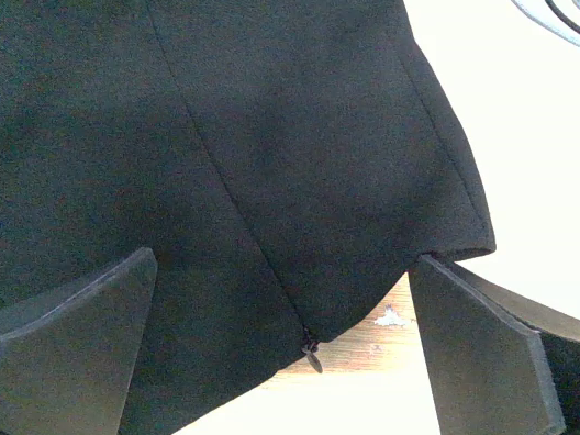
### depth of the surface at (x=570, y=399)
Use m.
0.066 m.

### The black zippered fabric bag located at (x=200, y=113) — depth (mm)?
172 mm.

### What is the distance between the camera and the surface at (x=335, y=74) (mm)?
178 mm.

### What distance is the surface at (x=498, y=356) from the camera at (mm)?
88 mm.

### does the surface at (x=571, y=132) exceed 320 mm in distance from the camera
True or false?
False.

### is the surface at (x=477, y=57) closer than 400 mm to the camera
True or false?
True.

